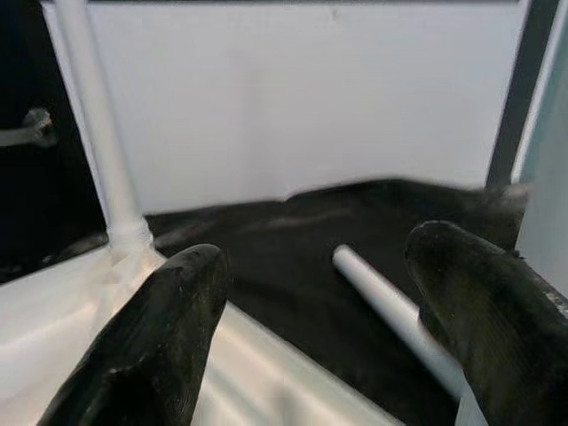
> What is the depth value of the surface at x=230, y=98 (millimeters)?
about 538 millimetres
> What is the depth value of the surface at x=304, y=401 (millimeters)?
about 261 millimetres
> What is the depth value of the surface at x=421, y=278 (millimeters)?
about 98 millimetres
